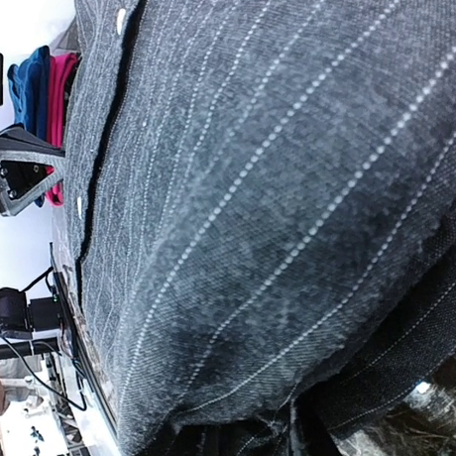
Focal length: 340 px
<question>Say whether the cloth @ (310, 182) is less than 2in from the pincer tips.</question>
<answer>no</answer>
